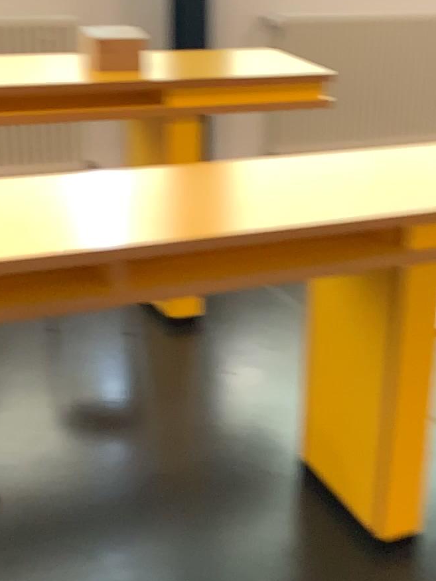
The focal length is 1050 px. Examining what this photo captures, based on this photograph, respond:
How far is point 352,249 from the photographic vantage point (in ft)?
7.09

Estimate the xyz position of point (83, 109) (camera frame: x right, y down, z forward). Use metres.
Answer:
(-0.42, -0.56, 3.35)

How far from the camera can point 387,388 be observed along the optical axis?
8.31 ft

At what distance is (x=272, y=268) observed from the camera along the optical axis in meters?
2.13

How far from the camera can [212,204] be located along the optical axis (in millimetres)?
2232

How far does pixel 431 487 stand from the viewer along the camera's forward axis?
8.94 feet

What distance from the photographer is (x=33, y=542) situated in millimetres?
2604

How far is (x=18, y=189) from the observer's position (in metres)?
2.26

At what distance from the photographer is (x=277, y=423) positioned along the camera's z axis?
10.5 ft

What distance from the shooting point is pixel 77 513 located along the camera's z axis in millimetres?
2730

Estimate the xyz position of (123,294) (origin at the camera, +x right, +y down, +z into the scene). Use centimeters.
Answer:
(-18, 1, 202)

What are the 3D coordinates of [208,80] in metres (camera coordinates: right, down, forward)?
(-0.03, -0.72, 3.67)
